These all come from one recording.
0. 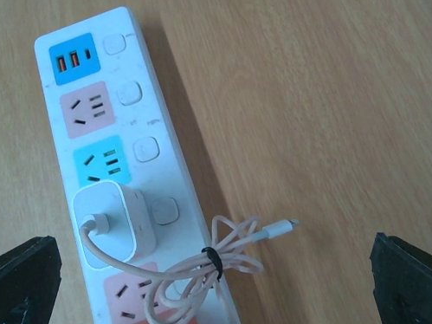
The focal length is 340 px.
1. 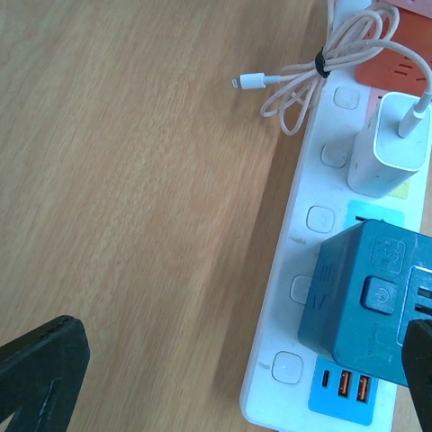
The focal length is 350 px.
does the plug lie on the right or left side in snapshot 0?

Left.

